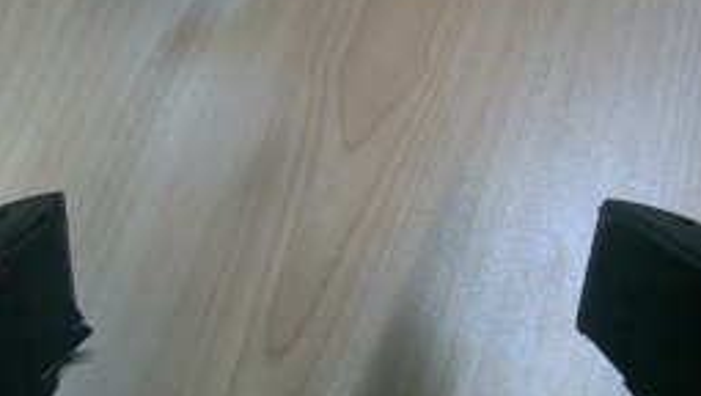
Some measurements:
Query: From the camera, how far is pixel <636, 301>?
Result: 3.4 inches
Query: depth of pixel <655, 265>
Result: 3.2 inches
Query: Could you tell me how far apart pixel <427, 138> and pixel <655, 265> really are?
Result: 3.5 inches
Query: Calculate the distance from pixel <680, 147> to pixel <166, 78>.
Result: 5.6 inches
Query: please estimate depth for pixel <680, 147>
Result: 6.7 inches
